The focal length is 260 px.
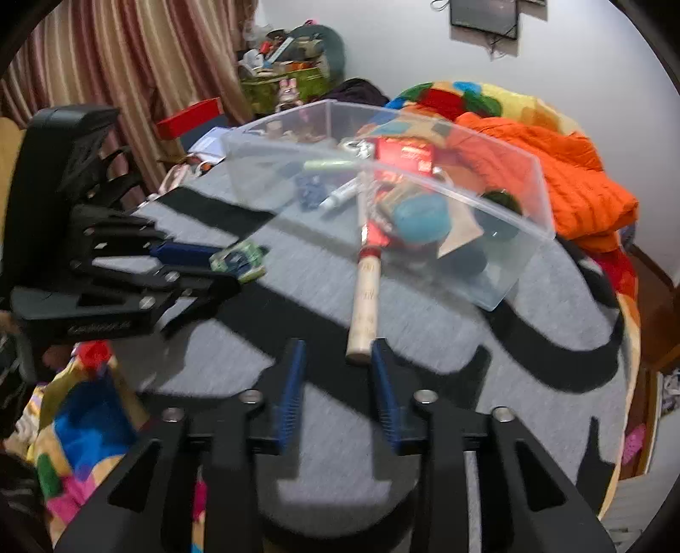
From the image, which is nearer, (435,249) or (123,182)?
(435,249)

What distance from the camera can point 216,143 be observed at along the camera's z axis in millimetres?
786

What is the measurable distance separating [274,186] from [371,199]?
90 mm

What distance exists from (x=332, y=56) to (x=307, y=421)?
198.1 centimetres

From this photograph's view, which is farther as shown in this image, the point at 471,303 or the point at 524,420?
the point at 471,303

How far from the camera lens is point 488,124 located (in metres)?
0.441

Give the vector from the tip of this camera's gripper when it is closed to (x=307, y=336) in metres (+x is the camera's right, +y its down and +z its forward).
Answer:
(-0.016, -0.006, 0.018)

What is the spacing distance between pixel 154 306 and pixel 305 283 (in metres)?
0.097

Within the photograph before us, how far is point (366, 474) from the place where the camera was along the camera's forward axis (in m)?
0.096

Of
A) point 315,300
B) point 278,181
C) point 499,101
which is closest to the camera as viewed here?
point 315,300

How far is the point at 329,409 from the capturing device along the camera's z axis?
119 millimetres

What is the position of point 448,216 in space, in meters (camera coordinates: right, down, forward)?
(0.062, -0.036, 0.131)

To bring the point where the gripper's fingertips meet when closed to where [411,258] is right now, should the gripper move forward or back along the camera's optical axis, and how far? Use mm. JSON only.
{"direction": "forward", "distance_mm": 41}

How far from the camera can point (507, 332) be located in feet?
0.475

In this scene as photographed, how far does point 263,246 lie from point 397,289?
10.7 cm

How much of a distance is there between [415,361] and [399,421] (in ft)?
0.231

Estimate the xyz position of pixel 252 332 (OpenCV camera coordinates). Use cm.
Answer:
(-4.9, 3.0, 14.9)

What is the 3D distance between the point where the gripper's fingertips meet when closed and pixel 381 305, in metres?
0.048

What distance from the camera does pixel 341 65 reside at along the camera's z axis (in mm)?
1343

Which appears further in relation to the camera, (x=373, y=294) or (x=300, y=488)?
(x=373, y=294)

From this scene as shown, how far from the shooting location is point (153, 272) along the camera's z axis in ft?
0.410

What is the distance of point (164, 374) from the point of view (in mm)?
128

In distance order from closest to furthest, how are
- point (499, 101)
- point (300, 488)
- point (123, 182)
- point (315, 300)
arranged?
point (300, 488), point (315, 300), point (499, 101), point (123, 182)

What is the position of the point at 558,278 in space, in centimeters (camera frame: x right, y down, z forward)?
(19.2, -0.4, 16.4)

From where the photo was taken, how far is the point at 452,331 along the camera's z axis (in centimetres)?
14.6

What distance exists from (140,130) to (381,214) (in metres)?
1.835

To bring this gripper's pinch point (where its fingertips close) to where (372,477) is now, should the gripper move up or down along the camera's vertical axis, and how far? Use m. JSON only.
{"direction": "down", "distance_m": 0.053}
